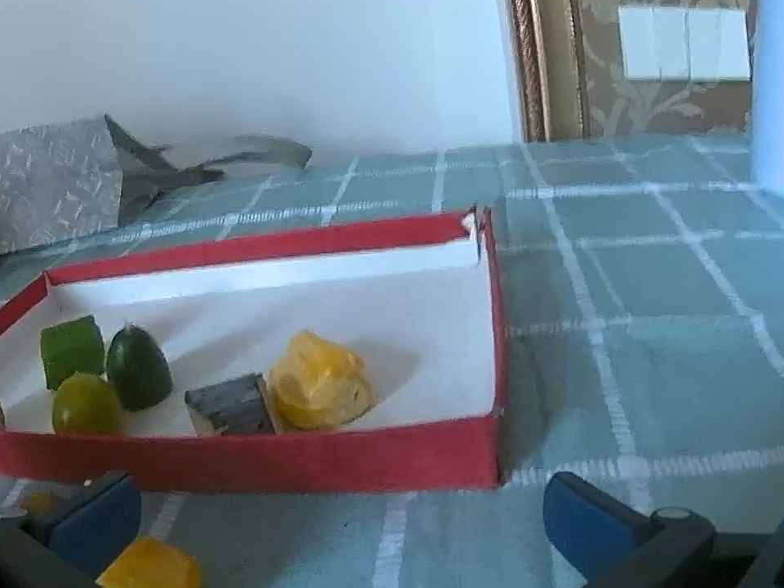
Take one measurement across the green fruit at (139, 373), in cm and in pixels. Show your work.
Real size ≈ 4.0 cm
Endpoints: (117, 332), (156, 404)
Apparent size = √((156 - 117)² + (404 - 332)²) = 82 px
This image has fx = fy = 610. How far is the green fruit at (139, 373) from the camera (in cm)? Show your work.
Depth = focal length × real size / apparent size = 610 × 4.0 / 82 = 29.8 cm
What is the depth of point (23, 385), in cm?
34.1
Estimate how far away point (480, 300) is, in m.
0.328
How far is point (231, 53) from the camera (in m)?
0.780
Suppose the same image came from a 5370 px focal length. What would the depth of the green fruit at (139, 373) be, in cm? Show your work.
Depth = focal length × real size / apparent size = 5370 × 4.0 / 82 = 262.0 cm
